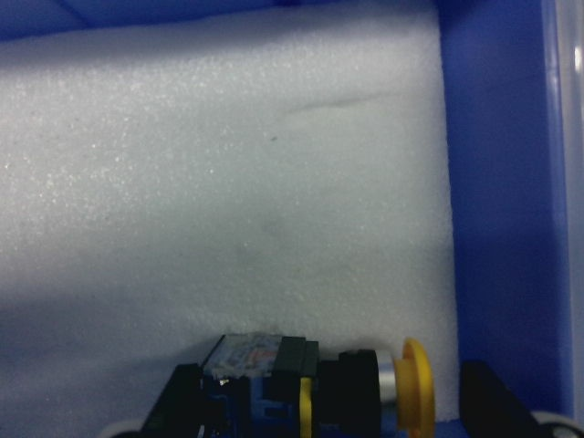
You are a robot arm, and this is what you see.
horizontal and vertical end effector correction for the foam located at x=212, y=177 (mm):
45 to the left, 73 up
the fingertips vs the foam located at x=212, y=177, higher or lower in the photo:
lower
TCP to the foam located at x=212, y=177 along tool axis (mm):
15
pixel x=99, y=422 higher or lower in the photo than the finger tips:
lower
